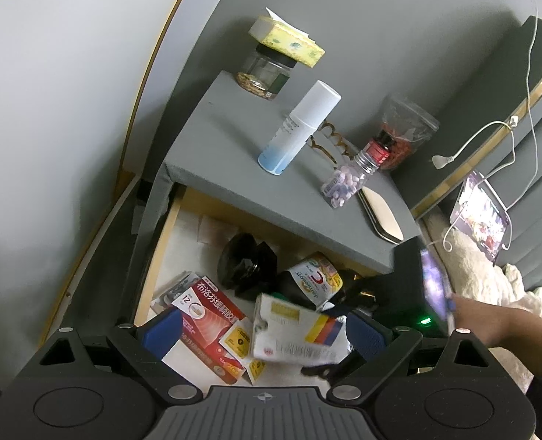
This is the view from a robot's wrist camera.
The surface at (x=230, y=121) sits 35 centimeters from the camera.
The camera sees the surface at (x=270, y=185) at a depth of 29 centimeters.
From the viewpoint of this photo, the surface at (x=342, y=237) is 31 centimeters away.
In this photo, of the surface at (x=87, y=242) and the surface at (x=185, y=286), the one closer to the camera is the surface at (x=185, y=286).
The real-world distance between the surface at (x=342, y=237) and the surface at (x=87, y=242) is approximately 47 centimeters.
From where the picture was taken, the surface at (x=229, y=26) is about 42 centimeters away.
